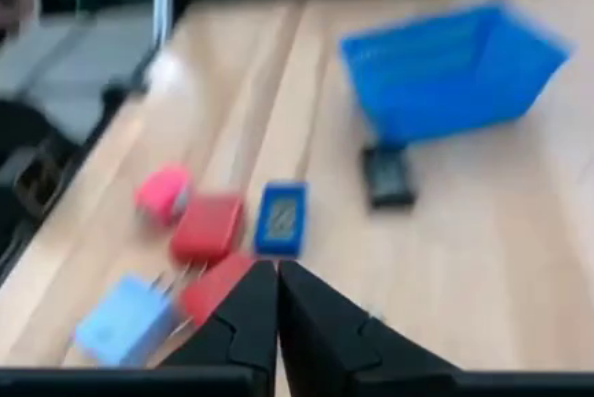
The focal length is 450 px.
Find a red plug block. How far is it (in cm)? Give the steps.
Pixel: (209, 289)
Edges: (186, 315), (238, 253)
Size in the image = √((238 - 186)² + (315 - 253)²) = 81 px
Actual size ≈ 5.4 cm
Depth = focal length · actual size / size in the image = 450 · 5.4 / 81 = 30.0 cm
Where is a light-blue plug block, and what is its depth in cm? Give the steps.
Pixel: (126, 327)
Edges: (97, 359), (159, 289)
Size in the image = √((159 - 97)² + (359 - 289)²) = 94 px
Actual size ≈ 5.7 cm
Depth = focal length · actual size / size in the image = 450 · 5.7 / 94 = 27.3 cm
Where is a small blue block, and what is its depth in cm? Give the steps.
Pixel: (281, 206)
Edges: (260, 216), (305, 221)
Size in the image = √((305 - 260)² + (221 - 216)²) = 45 px
Actual size ≈ 3.4 cm
Depth = focal length · actual size / size in the image = 450 · 3.4 / 45 = 34.0 cm
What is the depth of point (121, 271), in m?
0.35
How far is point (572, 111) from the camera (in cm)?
37.0
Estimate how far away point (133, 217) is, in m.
0.39
